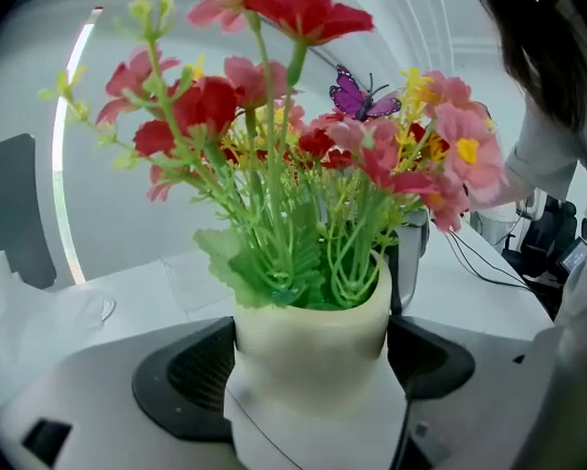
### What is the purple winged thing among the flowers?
It is a decorative butterfly.

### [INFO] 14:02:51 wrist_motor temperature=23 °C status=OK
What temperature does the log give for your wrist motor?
The log gives a wrist motor temperature of 23 °C.

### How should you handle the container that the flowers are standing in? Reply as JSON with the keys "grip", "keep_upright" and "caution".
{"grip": "firm but gentle, around the sides", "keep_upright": true, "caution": "avoid crushing or snagging the flowers and stems"}

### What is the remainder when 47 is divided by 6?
The remainder is 5.

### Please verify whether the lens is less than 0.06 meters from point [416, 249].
no

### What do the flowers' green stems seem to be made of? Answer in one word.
Plastic

